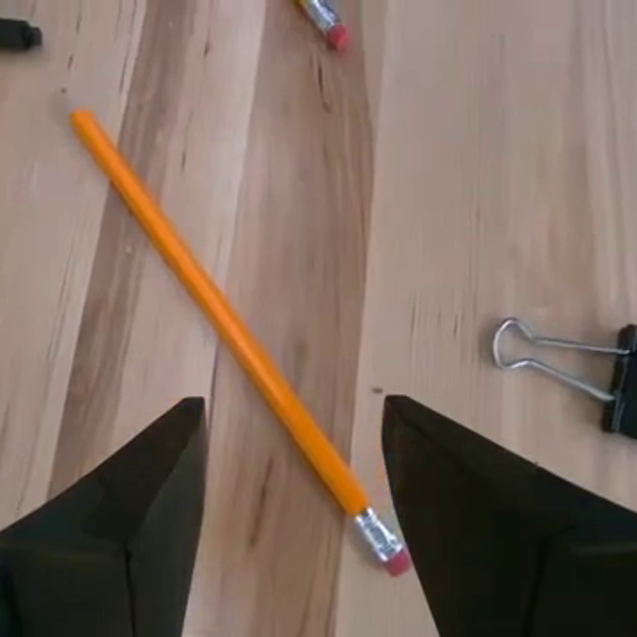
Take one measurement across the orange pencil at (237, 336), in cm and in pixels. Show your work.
True size ~ 17.6 cm
Opposite edges: (77, 109), (403, 572)
Size in the image = sqrt((403 - 77)**2 + (572 - 109)**2) = 566 px
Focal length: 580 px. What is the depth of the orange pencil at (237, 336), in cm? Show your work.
Depth = focal length * true size / size in the image = 580 * 17.6 / 566 = 18.0 cm
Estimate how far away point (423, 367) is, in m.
0.173
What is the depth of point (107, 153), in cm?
18.9
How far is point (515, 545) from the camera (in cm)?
6.3
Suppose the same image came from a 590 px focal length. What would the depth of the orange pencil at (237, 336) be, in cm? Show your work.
Depth = focal length * true size / size in the image = 590 * 17.6 / 566 = 18.3 cm
